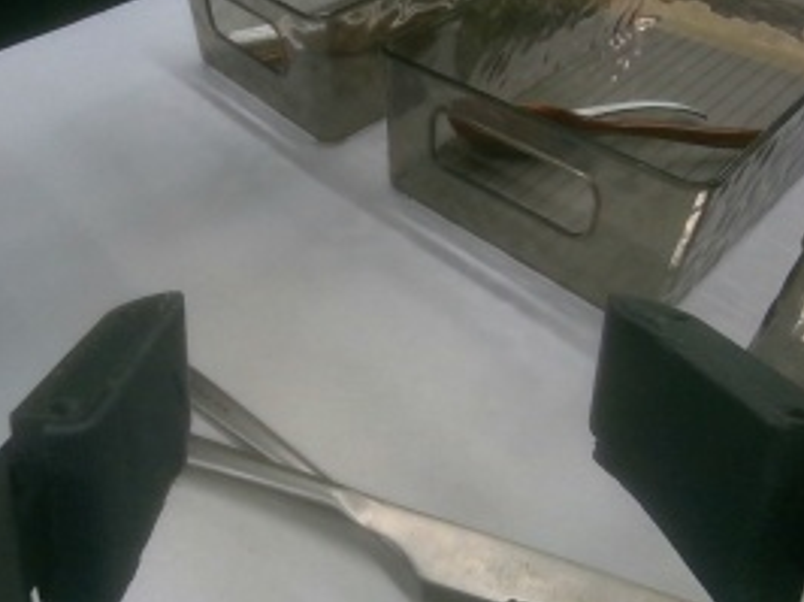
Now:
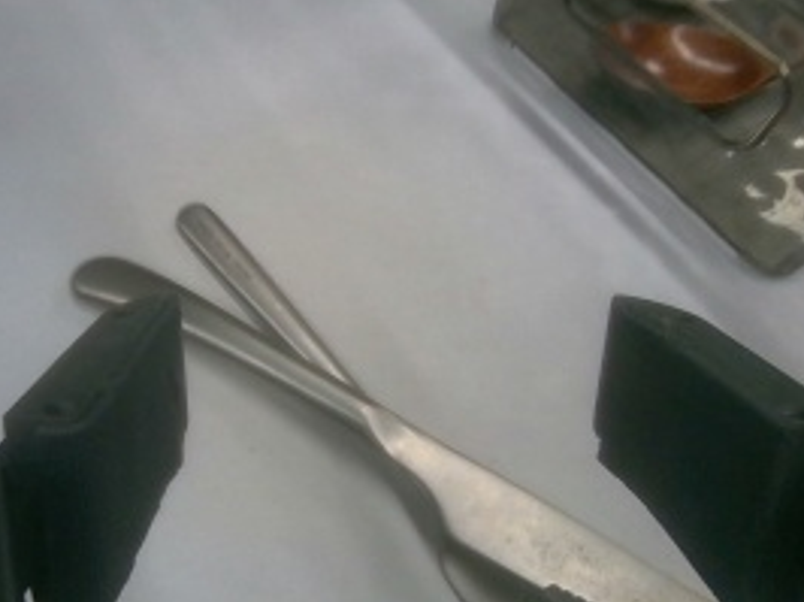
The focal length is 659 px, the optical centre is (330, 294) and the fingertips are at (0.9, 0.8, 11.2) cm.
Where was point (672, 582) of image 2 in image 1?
[607, 576]
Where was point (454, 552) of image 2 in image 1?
[431, 597]
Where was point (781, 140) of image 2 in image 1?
[607, 226]
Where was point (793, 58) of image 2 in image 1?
[591, 169]
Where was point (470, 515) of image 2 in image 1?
[434, 558]
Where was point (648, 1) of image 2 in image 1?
[495, 150]
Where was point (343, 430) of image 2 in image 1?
[322, 514]
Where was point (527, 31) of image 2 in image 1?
[416, 185]
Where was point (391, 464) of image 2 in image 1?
[364, 533]
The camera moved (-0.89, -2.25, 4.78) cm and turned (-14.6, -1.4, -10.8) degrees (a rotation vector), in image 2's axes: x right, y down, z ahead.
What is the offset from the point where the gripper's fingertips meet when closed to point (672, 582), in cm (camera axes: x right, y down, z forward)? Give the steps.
Same point in image 1: (607, 576)
Lens distortion: small
With the camera's turn undone = (607, 576) rotated by (14.6, 1.4, 10.8) degrees = (564, 440)
Parallax in y = 440 - 582 = -142 px
Pixels from centre = 440 - 294 = 146 px
Depth = (focal length * move down - pixels from centre * move ahead) / parallax = (659 * (-2.25) - 146 * 4.78) / (-142) = (-1482.75 - 697.88) / (-142) = -2180.63 / (-142) = 15.4 cm
Right of the camera = (x - centre x) * depth / focal length = (672 - 330) * 15.4 / 659 = 8.0 cm
Down from the camera = (y - centre y) * depth / focal length = (582 - 294) * 15.4 / 659 = 6.7 cm
From the fingertips = (right, down, depth) - fingertips = (8.0, 6.7, 15.4) - (0.9, 0.8, 11.2) = (7.1, 5.9, 4.2) cm
Would closing now pinch that exact spot? no
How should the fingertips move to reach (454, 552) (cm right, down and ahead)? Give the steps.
Same point in image 1: (431, 597)
Lens distortion: small
With the camera's turn undone = (431, 597) rotated by (14.6, 1.4, 10.8) degrees = (400, 426)
Parallax in y = 426 - 552 = -126 px
Pixels from centre = 426 - 294 = 132 px
Depth = (focal length * move down - pixels from centre * move ahead) / parallax = (659 * (-2.25) - 132 * 4.78) / (-126) = (-1482.75 - 630.96) / (-126) = -2113.71 / (-126) = 16.8 cm
Right of the camera = (x - centre x) * depth / focal length = (454 - 330) * 16.8 / 659 = 3.2 cm
Down from the camera = (y - centre y) * depth / focal length = (552 - 294) * 16.8 / 659 = 6.6 cm
From the fingertips = (right, down, depth) - fingertips = (3.2, 6.6, 16.8) - (0.9, 0.8, 11.2) = (2.3, 5.8, 5.6) cm
Would closing now pinch that exact spot? no
